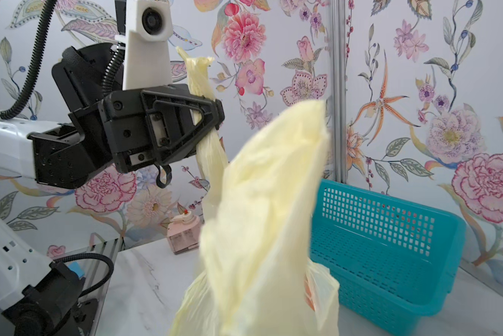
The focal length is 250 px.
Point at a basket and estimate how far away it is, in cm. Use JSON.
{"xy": [387, 244], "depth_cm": 59.1}
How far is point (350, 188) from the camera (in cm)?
64.7
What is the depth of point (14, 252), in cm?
37.7
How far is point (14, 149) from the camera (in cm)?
29.5
